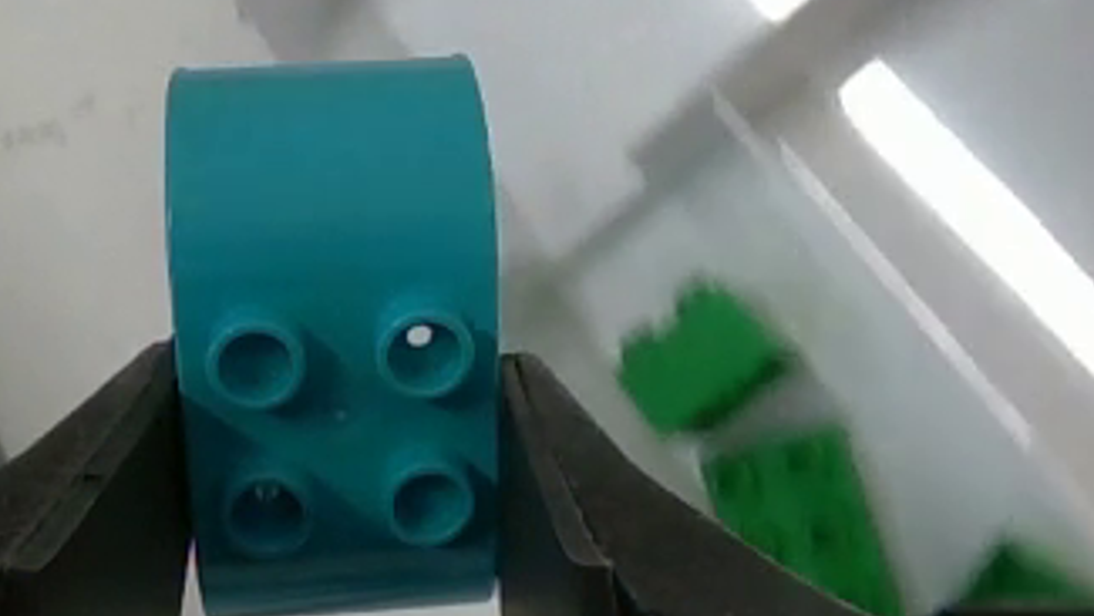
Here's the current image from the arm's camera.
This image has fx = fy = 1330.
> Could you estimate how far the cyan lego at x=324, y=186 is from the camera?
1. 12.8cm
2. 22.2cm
1
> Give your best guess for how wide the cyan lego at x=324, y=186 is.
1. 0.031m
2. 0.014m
1
